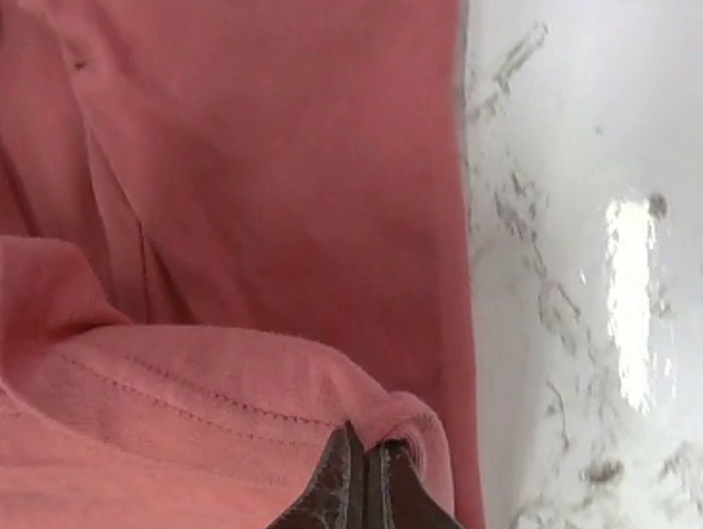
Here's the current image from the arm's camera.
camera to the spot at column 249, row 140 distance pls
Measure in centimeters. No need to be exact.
about 22 centimeters
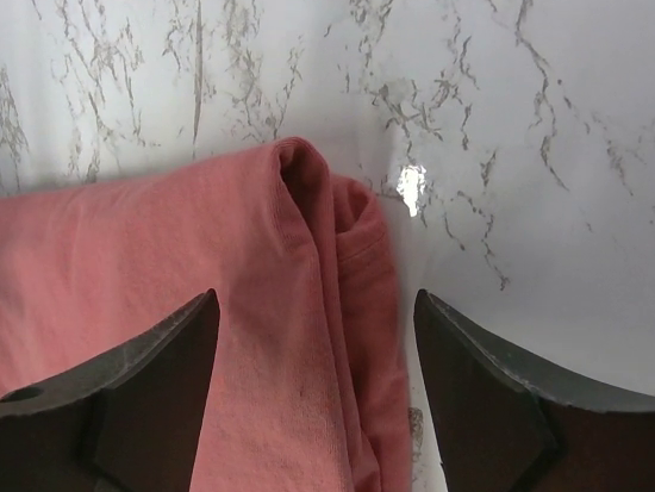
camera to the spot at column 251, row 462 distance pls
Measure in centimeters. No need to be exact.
about 16 centimeters
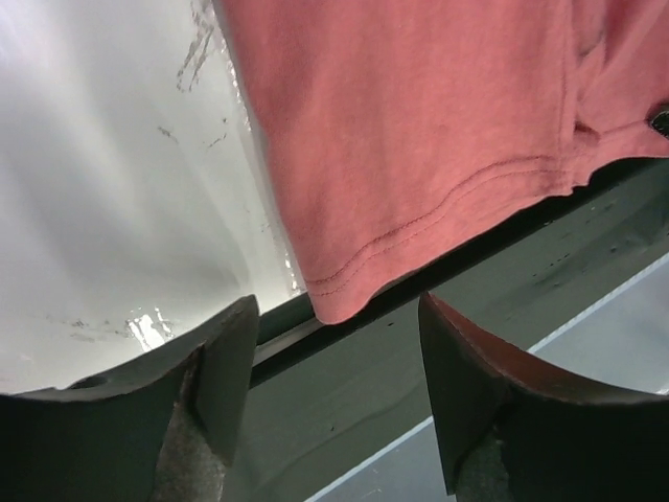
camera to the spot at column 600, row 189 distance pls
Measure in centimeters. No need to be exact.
about 26 centimeters
